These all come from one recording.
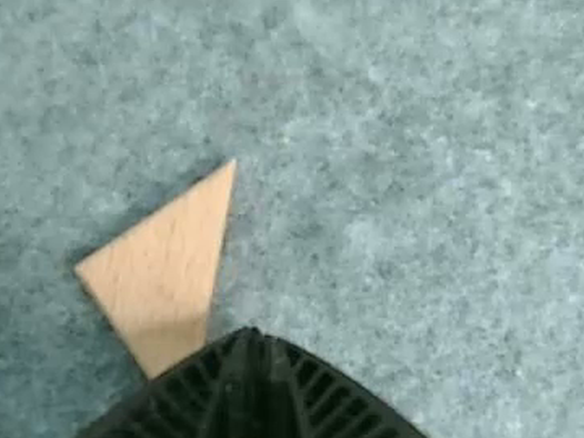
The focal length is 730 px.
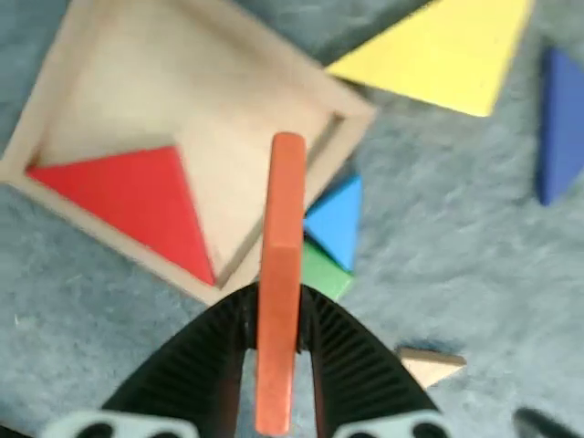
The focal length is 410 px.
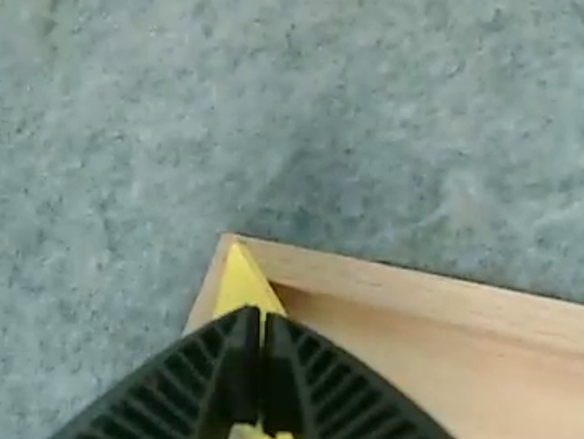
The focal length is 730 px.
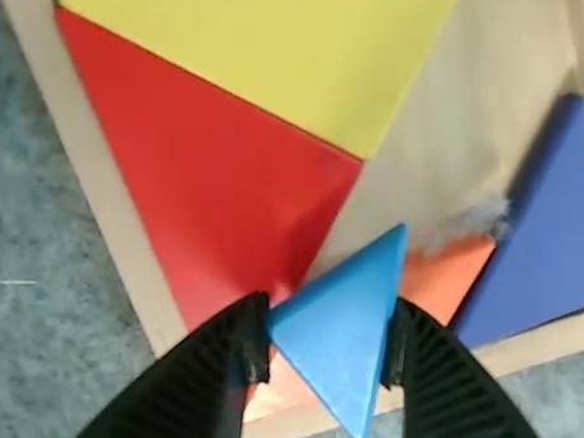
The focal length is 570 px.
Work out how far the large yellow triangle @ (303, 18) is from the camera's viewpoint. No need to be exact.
approximately 11 cm
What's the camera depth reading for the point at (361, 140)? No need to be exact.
approximately 12 cm
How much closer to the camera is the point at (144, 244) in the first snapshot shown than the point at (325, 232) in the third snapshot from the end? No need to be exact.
6 cm
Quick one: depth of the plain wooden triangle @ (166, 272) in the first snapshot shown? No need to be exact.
approximately 13 cm
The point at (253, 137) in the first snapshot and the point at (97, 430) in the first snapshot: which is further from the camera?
the point at (253, 137) in the first snapshot
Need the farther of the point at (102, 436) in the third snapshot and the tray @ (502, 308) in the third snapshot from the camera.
the tray @ (502, 308) in the third snapshot
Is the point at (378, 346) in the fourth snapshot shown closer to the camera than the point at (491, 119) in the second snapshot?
yes
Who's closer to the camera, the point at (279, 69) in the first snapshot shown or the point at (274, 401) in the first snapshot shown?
the point at (274, 401) in the first snapshot shown
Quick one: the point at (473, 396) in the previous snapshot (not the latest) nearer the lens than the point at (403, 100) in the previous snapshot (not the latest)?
yes
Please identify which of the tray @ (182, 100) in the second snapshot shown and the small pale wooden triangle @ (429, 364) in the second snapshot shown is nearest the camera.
the tray
